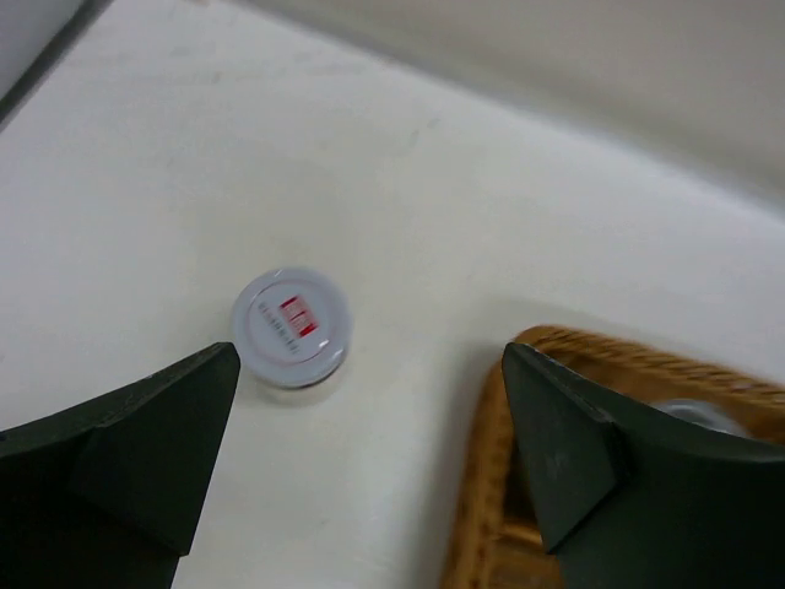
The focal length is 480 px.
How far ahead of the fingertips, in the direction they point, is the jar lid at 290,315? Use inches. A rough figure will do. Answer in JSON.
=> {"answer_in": 3}
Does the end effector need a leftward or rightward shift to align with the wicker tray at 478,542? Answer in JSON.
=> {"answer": "right"}
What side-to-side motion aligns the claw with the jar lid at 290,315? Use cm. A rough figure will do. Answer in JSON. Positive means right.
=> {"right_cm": -4}
